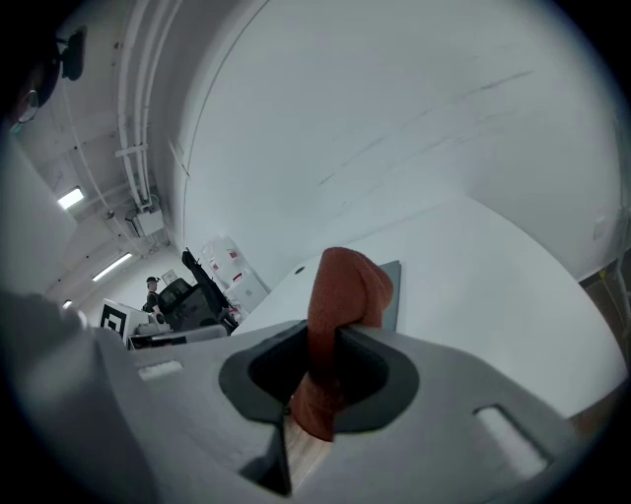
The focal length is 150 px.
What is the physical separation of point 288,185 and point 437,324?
2.642 feet

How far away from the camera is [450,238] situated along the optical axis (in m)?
0.288

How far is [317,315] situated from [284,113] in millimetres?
847

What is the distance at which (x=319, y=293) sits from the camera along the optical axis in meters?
0.101

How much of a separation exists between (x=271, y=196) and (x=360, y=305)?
2.892 feet

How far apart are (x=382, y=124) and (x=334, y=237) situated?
54.2cm

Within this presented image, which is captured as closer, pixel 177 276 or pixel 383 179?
pixel 383 179

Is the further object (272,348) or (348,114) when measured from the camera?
(348,114)

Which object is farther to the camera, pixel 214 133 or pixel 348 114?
pixel 214 133

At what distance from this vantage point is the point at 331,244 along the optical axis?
2.600 ft

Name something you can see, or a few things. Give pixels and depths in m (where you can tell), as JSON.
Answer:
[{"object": "cloth", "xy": [339, 294], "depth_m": 0.098}, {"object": "table", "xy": [482, 286]}]

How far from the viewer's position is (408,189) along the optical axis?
48.9cm

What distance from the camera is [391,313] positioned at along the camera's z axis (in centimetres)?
22.3

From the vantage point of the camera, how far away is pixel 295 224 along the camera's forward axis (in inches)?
33.81

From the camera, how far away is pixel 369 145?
0.481 meters

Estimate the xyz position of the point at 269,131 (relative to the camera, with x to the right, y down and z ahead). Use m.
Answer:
(-0.242, -0.614, 0.640)

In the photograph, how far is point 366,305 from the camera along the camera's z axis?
100 mm

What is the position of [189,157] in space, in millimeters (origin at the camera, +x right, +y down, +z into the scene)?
(-1345, -969, 1151)
